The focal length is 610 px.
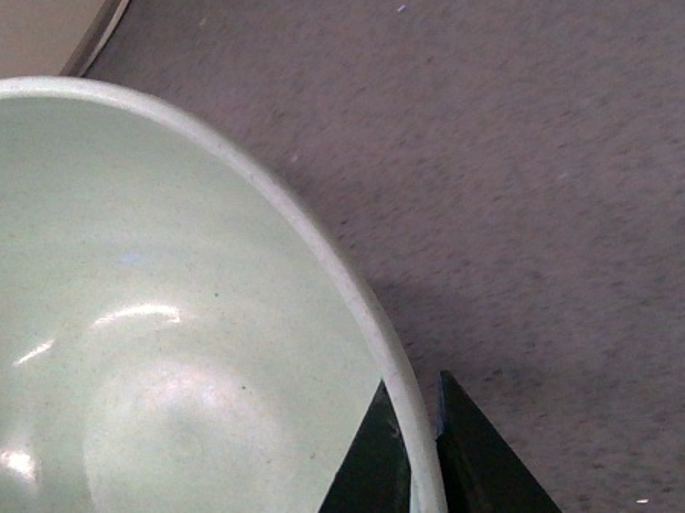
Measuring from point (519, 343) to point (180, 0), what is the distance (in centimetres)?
34.9

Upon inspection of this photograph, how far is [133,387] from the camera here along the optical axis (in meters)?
0.14

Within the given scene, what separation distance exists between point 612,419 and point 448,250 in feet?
0.35

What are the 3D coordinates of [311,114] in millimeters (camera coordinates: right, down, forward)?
(-19, -86, 366)

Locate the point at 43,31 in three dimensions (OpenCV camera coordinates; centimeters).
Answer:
(-18.6, -14.0, 37.6)

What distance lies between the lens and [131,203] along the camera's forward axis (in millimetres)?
123

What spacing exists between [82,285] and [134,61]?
0.32 meters

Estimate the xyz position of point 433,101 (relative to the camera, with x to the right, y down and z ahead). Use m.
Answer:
(0.053, -0.091, 0.355)

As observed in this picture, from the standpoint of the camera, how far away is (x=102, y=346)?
0.479 feet

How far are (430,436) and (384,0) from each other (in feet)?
1.25

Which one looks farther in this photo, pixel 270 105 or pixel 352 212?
pixel 270 105

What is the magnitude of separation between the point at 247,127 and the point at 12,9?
0.15m

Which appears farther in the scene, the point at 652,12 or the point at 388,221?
the point at 652,12

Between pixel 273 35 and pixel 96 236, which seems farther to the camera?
pixel 273 35

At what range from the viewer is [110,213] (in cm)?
12.7

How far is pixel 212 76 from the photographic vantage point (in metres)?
0.40

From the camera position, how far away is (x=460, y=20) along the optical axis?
0.39 meters

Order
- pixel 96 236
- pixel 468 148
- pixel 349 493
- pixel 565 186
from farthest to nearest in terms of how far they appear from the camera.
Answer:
pixel 468 148, pixel 565 186, pixel 96 236, pixel 349 493

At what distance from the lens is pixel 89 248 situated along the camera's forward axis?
0.445ft

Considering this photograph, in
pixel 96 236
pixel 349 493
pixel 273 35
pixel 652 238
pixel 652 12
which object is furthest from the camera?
pixel 273 35

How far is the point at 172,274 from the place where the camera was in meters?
0.14

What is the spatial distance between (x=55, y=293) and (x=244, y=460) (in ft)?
0.19

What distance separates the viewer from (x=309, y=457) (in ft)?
0.42
